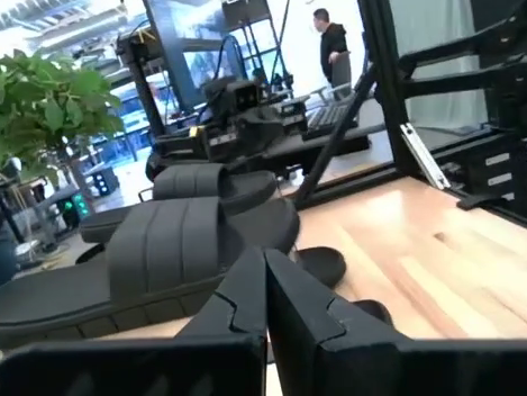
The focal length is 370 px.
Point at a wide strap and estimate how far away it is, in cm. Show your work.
Pixel: (163, 248)
Opposite edges: (106, 254), (218, 241)
Size in the image = √((218 - 106)² + (254 - 241)²) = 113 px
True size ≈ 7.5 cm
Distance from the camera = focal length × true size / size in the image = 370 × 7.5 / 113 = 24.6 cm
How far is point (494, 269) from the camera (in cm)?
37.9
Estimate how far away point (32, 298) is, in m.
0.275
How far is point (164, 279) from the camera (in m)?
0.229
